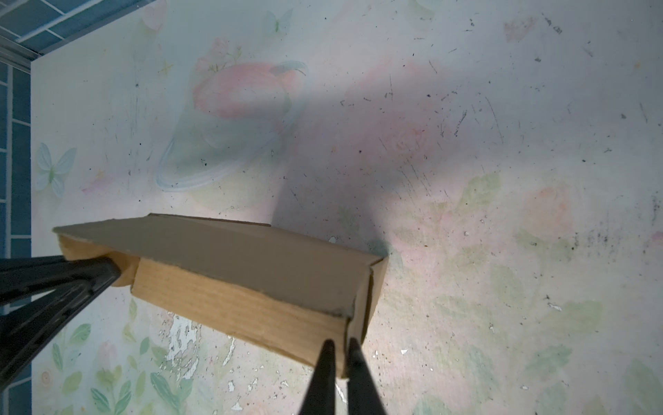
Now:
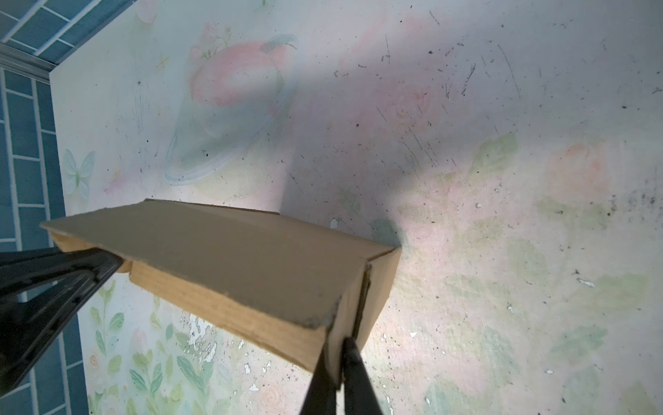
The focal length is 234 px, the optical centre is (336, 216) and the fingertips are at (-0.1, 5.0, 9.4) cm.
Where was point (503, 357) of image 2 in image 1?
[485, 373]
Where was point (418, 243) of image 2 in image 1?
[411, 265]
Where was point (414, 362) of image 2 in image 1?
[404, 379]
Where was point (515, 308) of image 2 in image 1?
[496, 328]
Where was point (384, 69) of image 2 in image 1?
[387, 105]
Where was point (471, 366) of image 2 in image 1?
[456, 383]
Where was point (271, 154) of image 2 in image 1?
[273, 169]
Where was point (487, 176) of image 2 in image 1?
[474, 208]
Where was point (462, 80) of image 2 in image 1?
[455, 122]
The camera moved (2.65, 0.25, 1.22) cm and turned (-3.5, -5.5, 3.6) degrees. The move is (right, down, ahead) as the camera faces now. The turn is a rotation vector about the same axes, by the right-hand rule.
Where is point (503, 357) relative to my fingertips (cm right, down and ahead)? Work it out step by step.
Match in image 1: (485, 373)
Lens distortion: small
With the camera's turn undone = (485, 373) rotated by (3.5, 5.5, -3.6) degrees = (522, 353)
Shift in x = 522 − 503 = 19 px
Pixels from centre = 522 − 336 = 186 px
Depth = (focal length × move right − pixels from centre × move ahead) ÷ shift = (234 × 2.65 − 186 × 1.22) ÷ 19 = (620.1 − 226.92) ÷ 19 = 393.18 ÷ 19 = 20.7 cm
Right of the camera ≈ 14.8 cm
Down from the camera ≈ 11.6 cm
From the fingertips = (right, down, depth) − fingertips = (14.8, 11.6, 20.7) − (-0.1, 5.0, 9.4) = (14.9, 6.6, 11.3) cm
Between the fingers? no
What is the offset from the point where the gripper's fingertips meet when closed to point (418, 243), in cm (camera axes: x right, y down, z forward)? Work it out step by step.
Match in image 1: (411, 265)
Lens distortion: small
With the camera's turn undone = (411, 265) rotated by (3.5, 5.5, -3.6) degrees = (438, 246)
Shift in x = 438 − 418 = 20 px
Pixels from centre = 438 − 336 = 102 px
Depth = (focal length × move right − pixels from centre × move ahead) ÷ shift = (234 × 2.65 − 102 × 1.22) ÷ 20 = (620.1 − 124.44) ÷ 20 = 495.66 ÷ 20 = 24.8 cm
Right of the camera ≈ 8.6 cm
Down from the camera ≈ 2.7 cm
From the fingertips = (right, down, depth) − fingertips = (8.6, 2.7, 24.8) − (-0.1, 5.0, 9.4) = (8.7, -2.3, 15.4) cm
Between the fingers? no
